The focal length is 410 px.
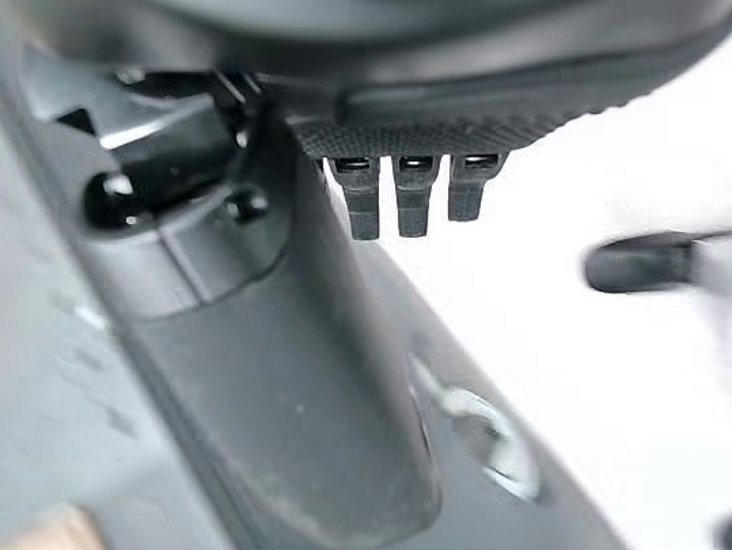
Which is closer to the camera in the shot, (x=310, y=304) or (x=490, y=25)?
(x=490, y=25)

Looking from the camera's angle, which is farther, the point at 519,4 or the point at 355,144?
the point at 355,144

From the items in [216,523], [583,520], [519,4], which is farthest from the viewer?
[583,520]

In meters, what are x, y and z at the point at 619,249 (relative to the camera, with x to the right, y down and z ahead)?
(0.307, -0.031, 0.496)

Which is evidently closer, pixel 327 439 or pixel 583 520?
pixel 327 439

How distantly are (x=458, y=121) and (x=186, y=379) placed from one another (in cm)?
6.0

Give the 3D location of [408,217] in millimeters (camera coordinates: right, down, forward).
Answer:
(16, -23, 161)

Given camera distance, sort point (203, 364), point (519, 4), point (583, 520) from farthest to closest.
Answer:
point (583, 520) → point (203, 364) → point (519, 4)

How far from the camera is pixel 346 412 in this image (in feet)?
0.263

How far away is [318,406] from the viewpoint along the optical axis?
0.076 metres

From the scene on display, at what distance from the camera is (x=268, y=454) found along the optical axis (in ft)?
0.257

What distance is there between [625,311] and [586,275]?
0.062 meters

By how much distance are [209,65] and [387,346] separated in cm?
6.4

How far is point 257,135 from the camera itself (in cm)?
5.7

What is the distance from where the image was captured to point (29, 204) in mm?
324

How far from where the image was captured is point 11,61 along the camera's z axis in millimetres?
460

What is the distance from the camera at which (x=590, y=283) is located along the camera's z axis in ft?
1.689

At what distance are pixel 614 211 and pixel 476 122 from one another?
1.732 ft

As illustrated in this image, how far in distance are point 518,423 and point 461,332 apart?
0.458 ft

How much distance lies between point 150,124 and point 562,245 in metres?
0.552

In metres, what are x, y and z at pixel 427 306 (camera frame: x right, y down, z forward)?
(0.089, 0.046, 0.598)

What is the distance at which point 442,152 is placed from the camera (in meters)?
0.082

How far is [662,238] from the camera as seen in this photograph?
1.564 feet
